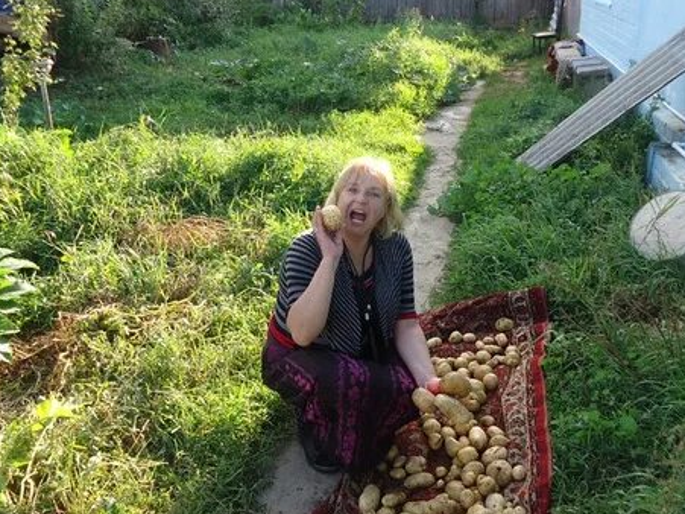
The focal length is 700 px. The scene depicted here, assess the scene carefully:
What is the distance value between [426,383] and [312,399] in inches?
19.1

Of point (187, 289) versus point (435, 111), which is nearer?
point (187, 289)

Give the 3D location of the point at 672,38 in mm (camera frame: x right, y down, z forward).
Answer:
(2524, -1668, 5192)

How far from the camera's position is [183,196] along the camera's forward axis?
17.3ft

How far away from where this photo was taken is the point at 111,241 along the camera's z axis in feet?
14.8

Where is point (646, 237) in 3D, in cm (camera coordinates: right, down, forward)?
(166, -10, 378)

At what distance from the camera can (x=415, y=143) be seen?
7162 mm

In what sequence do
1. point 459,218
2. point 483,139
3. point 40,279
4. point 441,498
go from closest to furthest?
point 441,498
point 40,279
point 459,218
point 483,139

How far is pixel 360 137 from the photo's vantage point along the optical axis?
6.98 m

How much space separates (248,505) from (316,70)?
24.5 ft

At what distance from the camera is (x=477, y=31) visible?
15.5 metres

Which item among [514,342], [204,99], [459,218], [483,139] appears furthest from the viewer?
[204,99]

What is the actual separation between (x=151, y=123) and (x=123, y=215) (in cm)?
245

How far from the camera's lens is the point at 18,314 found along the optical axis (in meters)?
3.87

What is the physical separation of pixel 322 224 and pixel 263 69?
7.73 meters

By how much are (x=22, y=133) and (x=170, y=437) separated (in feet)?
12.9

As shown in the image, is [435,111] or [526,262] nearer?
[526,262]

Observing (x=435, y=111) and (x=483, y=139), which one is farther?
(x=435, y=111)

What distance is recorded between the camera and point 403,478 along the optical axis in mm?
2781

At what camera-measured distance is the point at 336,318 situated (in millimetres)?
2868

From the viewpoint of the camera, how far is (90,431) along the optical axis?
297cm

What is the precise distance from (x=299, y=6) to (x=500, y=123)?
10.1m

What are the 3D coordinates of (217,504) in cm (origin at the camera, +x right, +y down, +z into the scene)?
(-47, 93, 273)
